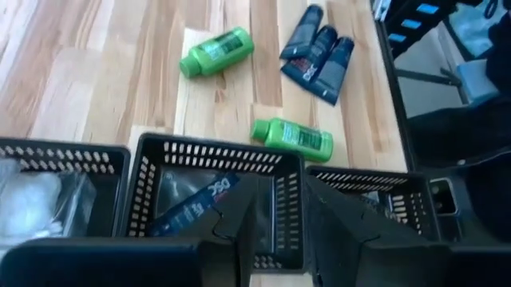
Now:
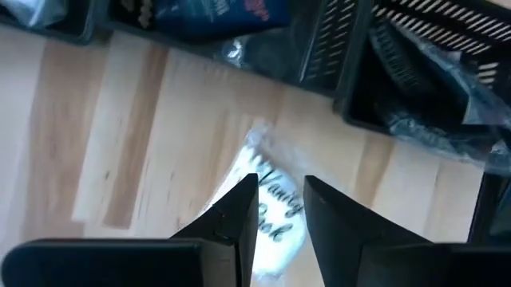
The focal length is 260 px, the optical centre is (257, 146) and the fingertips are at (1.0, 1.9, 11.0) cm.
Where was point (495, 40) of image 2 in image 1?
[394, 184]
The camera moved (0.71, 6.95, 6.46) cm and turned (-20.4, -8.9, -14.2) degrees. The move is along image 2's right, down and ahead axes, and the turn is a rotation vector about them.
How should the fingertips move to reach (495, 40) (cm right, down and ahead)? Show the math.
Same point in image 1: (394, 184)
Lens distortion: small
With the camera's turn undone = (394, 184) rotated by (20.4, 8.9, 14.2) degrees = (445, 131)
Parallax in y = 131 - 40 = 91 px
Pixels from centre = 131 - 146 = -15 px
Depth = (focal length * move down - pixels from centre * move ahead) / parallax = (260 * 6.95 - (-15) * 6.46) / 91 = (1807 - (-96.9)) / 91 = 1903.9 / 91 = 20.9 cm
Right of the camera ≈ 19.4 cm
Down from the camera ≈ -8.7 cm
From the fingertips = (right, down, depth) - fingertips = (19.4, -8.7, 20.9) - (1.0, 1.9, 11.0) = (18.4, -10.6, 9.9) cm
Would closing now pinch that exact spot? no
